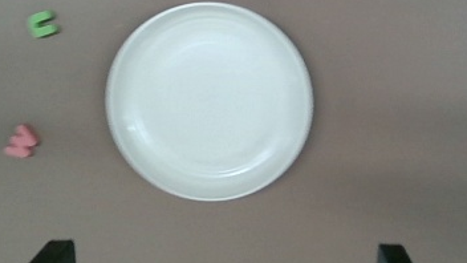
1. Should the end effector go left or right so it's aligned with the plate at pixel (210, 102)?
left
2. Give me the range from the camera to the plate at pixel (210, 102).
52.1 cm
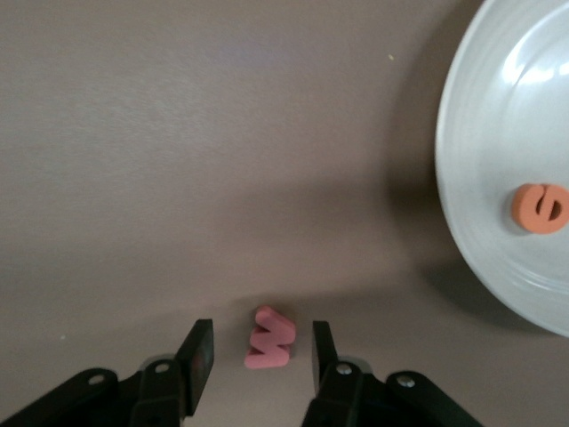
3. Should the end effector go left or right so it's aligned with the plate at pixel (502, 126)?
right
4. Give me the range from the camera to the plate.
16.7 cm
